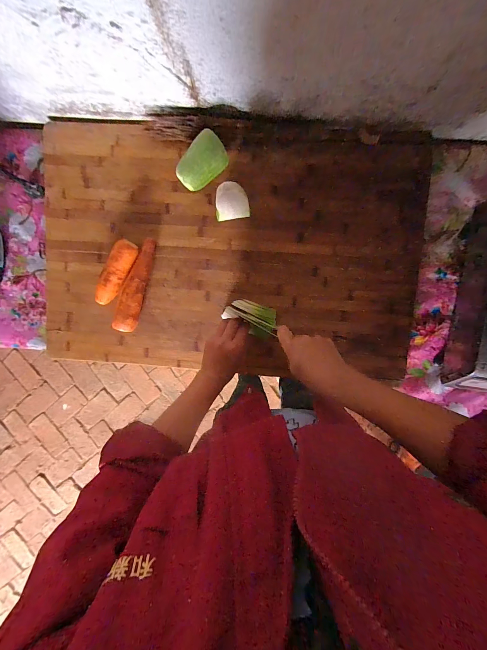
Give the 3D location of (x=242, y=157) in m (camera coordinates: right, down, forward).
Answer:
(-0.002, -0.334, 0.540)

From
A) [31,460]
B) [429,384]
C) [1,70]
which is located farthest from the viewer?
[31,460]

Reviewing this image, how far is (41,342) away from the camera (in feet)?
2.10

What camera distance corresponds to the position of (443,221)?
1.845ft

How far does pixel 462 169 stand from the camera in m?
0.55

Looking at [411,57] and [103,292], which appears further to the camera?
[103,292]

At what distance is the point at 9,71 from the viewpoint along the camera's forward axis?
1.480 ft

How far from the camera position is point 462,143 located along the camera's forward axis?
0.56m

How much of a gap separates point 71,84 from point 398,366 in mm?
821

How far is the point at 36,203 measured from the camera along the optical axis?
1.937 ft

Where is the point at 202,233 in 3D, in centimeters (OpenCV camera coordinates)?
(-8.6, -19.0, 56.5)

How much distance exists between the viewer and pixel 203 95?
0.48 m

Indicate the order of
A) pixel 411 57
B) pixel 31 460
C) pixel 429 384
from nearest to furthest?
pixel 411 57 < pixel 429 384 < pixel 31 460

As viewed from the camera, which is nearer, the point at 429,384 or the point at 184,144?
the point at 184,144

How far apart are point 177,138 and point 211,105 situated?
0.282 feet

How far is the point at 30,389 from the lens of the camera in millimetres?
1480

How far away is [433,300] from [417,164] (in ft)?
0.90

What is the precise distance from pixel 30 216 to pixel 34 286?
0.513 ft

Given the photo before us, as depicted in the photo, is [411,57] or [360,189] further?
[360,189]

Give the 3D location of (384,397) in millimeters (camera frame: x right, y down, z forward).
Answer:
(196, 100, 376)

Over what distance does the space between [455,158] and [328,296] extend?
380mm

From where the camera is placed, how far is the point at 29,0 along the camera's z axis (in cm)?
34.3

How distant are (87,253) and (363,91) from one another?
0.60 meters
